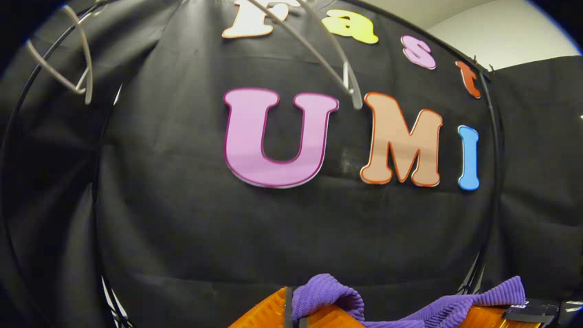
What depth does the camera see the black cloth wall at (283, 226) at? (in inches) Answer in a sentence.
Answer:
Along the camera's viewing axis, the black cloth wall at (283, 226) is 20.5 inches out.
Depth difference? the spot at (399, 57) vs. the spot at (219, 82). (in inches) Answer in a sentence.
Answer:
The depth of the spot at (399, 57) exceeds that of the spot at (219, 82) by 4.7 inches.
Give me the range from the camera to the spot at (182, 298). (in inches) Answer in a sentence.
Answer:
The z-distance from the camera to the spot at (182, 298) is 16.7 inches.
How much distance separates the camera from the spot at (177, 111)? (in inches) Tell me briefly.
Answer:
The camera depth at the spot at (177, 111) is 19.7 inches.
